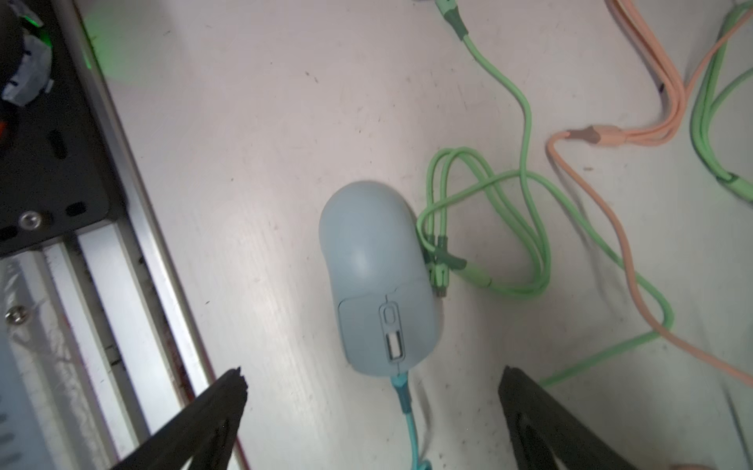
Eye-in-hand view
In reality, the grey mouse at (382, 296) is 57 millimetres wide.
